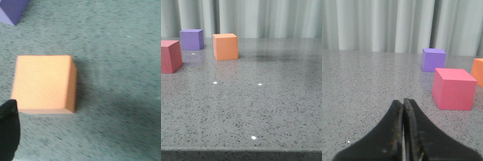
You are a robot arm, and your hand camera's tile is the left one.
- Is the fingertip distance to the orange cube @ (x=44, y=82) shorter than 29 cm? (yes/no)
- yes
